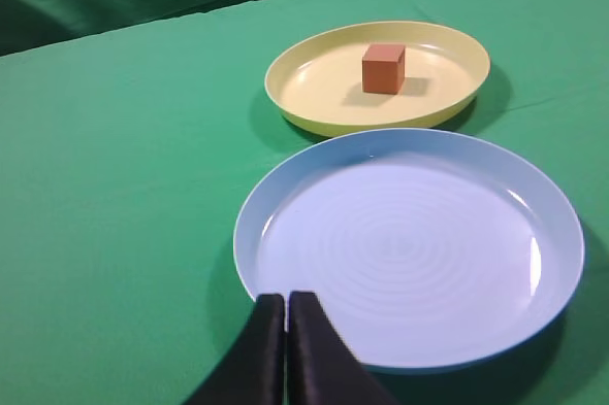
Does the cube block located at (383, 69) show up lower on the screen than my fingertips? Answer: No.
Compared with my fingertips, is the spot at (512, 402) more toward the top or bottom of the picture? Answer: Bottom.
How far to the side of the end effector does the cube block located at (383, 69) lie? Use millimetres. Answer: 87 millimetres to the right.
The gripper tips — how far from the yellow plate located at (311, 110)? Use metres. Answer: Roughly 0.360 metres.
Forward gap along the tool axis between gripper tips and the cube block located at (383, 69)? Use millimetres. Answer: Roughly 362 millimetres.
